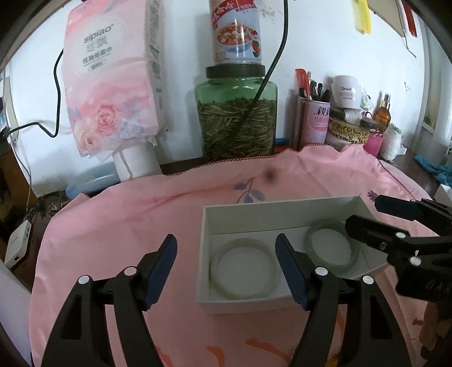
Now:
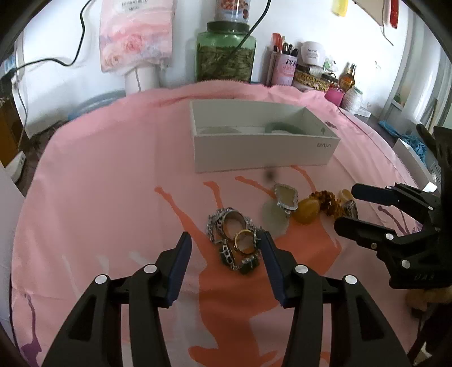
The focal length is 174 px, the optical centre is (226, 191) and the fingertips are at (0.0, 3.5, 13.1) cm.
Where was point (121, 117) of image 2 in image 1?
[114, 214]
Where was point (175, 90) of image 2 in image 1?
[172, 180]
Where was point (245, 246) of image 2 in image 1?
out of view
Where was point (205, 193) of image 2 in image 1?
[208, 361]
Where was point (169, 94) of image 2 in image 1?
[163, 189]
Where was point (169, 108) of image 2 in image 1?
[166, 208]
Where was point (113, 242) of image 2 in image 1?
out of view
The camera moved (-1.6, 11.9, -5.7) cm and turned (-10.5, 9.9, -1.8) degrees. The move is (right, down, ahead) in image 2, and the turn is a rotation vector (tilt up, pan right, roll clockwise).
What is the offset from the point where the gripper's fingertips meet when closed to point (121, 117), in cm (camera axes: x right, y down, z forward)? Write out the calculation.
Same point in image 1: (114, 214)
Lens distortion: too large to triangulate
Depth by eye ≈ 23.9 cm
Right of the camera ≈ -18.0 cm
Down from the camera ≈ -12.8 cm
From the fingertips = (right, down, depth) − fingertips = (-18.0, -12.8, 23.9) − (0.0, 3.5, 13.1) = (-18.0, -16.3, 10.8) cm
Would closing now pinch that exact spot? no
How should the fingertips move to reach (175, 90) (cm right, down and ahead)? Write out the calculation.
Same point in image 1: (172, 180)
Lens distortion: too large to triangulate
Depth by eye ≈ 25.1 cm
Right of the camera ≈ -8.7 cm
Down from the camera ≈ -17.3 cm
From the fingertips = (right, down, depth) − fingertips = (-8.7, -17.3, 25.1) − (0.0, 3.5, 13.1) = (-8.7, -20.8, 12.0) cm
Would closing now pinch that exact spot? no
